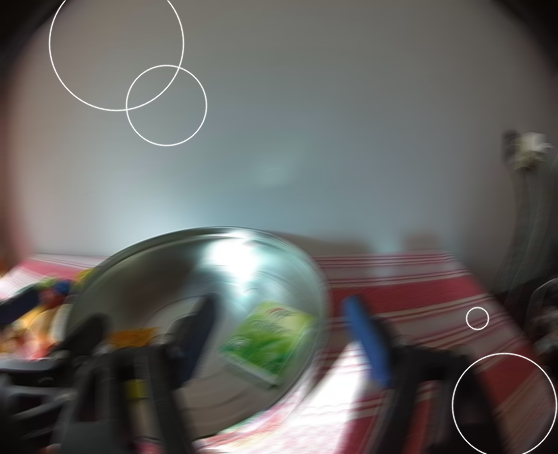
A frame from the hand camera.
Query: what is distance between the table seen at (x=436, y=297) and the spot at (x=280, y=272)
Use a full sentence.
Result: The vector from the table seen at (x=436, y=297) to the spot at (x=280, y=272) has a length of 9.2 in.
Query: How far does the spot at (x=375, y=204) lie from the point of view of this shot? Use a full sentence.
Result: Relative to the camera, the spot at (x=375, y=204) sits at a depth of 12.5 in.
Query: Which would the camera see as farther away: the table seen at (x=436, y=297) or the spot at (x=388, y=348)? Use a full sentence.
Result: Looking at the table seen at (x=436, y=297) and the spot at (x=388, y=348), the one further back is the table seen at (x=436, y=297).
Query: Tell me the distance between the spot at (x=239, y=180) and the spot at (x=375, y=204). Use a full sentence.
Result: The straight-line distance between the spot at (x=239, y=180) and the spot at (x=375, y=204) is 8.6 in.
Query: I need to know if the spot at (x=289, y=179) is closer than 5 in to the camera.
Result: no
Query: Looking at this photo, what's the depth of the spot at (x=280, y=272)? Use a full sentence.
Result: Seen from the camera, the spot at (x=280, y=272) lies at a depth of 9.8 in.
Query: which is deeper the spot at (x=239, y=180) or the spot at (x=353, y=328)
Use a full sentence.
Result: Between the spot at (x=239, y=180) and the spot at (x=353, y=328), the more distant from the lens is the spot at (x=239, y=180).
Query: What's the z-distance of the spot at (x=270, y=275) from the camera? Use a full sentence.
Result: From the lens, the spot at (x=270, y=275) is about 10.2 in away.
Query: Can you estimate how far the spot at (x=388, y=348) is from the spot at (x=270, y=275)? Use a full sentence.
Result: The vector from the spot at (x=270, y=275) to the spot at (x=388, y=348) has a length of 7.8 in.
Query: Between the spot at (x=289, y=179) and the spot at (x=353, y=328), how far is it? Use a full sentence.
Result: The real-world distance between the spot at (x=353, y=328) and the spot at (x=289, y=179) is approximately 9.8 in.
